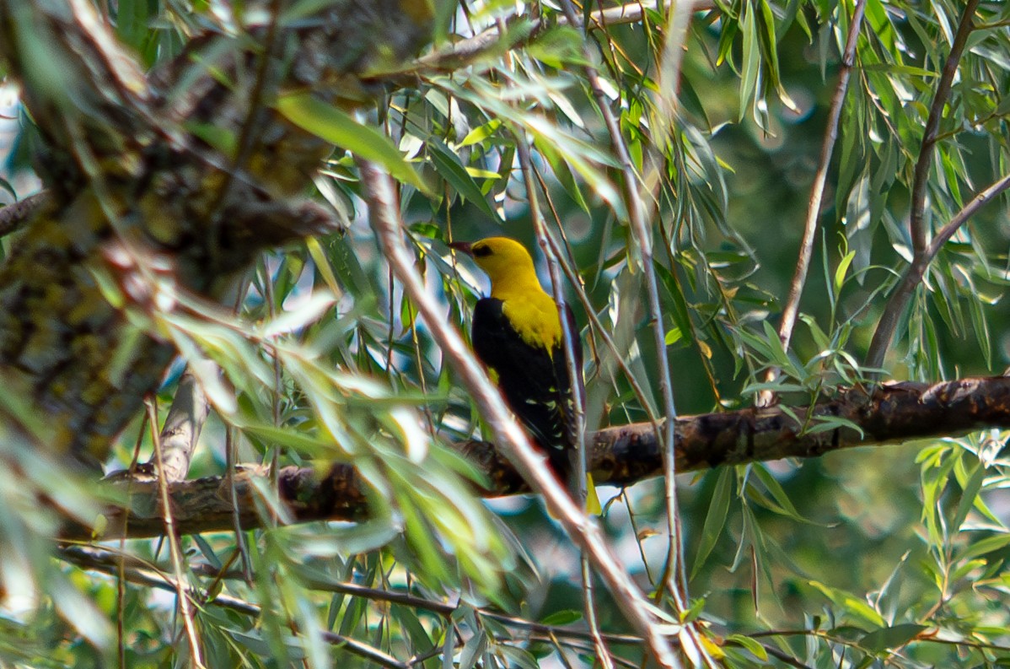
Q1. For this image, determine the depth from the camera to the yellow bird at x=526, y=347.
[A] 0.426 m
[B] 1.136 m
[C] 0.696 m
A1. B

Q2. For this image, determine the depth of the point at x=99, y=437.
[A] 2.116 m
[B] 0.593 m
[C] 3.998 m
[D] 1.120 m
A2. B

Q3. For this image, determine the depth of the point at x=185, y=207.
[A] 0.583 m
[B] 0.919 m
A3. A

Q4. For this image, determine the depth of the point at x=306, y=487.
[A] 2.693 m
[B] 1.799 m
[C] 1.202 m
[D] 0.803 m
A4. D

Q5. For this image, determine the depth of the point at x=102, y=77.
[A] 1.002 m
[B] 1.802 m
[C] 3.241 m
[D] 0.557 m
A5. D

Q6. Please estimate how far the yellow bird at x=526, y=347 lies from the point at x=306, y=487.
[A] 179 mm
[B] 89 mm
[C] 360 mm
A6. C

